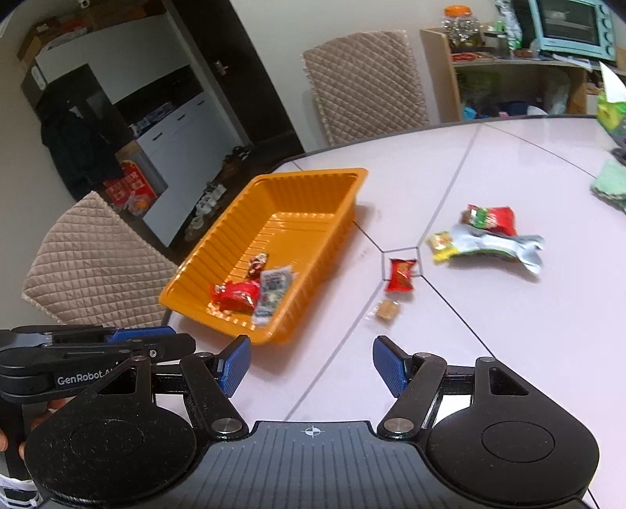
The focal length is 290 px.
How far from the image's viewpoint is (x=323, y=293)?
35.8 centimetres

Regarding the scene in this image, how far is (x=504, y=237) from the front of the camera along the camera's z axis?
274 mm

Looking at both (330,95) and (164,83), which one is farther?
(164,83)

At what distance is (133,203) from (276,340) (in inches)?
87.86

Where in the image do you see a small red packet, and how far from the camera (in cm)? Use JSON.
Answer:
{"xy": [400, 274], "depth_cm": 30.8}

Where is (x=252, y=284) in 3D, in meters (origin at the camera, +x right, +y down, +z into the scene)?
(-0.078, 0.018, 0.370)

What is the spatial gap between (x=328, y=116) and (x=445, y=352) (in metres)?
1.107

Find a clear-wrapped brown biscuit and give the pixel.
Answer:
[387, 309]

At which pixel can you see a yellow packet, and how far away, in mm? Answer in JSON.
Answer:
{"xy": [442, 243], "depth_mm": 321}

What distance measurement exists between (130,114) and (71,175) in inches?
28.00

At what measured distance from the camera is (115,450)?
0.132 ft

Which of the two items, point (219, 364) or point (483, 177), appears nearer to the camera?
point (219, 364)

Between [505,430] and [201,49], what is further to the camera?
[201,49]

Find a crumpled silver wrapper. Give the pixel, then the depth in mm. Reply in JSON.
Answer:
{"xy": [504, 246], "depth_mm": 268}

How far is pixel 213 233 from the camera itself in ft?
1.407

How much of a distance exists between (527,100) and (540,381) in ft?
4.649

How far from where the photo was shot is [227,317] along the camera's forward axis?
38.8 centimetres

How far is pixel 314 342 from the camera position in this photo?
317 millimetres

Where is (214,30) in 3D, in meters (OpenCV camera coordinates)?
(-0.996, -2.432, 2.090)

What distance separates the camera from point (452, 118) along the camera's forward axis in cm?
94.8

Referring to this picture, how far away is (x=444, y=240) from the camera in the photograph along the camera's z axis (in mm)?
321
